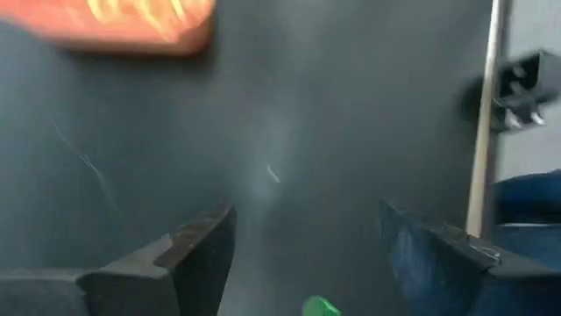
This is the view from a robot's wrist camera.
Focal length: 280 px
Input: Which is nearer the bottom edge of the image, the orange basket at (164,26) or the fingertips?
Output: the fingertips
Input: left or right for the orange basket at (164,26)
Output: left
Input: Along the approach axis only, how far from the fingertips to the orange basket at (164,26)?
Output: about 13.9 cm
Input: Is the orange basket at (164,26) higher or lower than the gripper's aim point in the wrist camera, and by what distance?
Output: 7.8 cm up
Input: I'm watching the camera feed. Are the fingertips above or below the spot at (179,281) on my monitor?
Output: above
